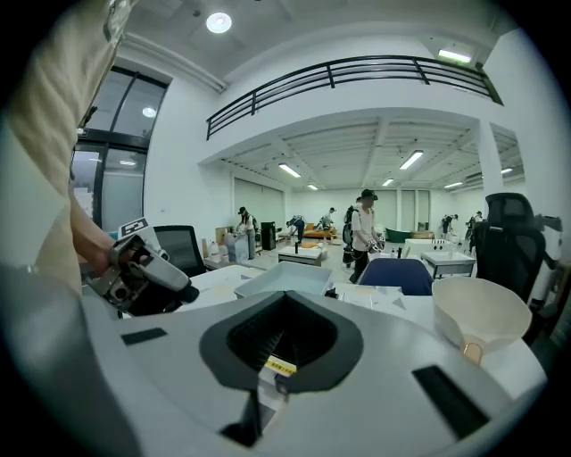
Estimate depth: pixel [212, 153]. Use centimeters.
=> 248.1 cm
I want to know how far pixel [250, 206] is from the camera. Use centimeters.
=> 453.0 cm
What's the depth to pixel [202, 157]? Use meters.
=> 2.683 m
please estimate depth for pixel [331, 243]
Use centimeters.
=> 525.4 cm
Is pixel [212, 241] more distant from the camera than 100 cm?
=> yes
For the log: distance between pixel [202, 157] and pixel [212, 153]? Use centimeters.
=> 45.7 cm
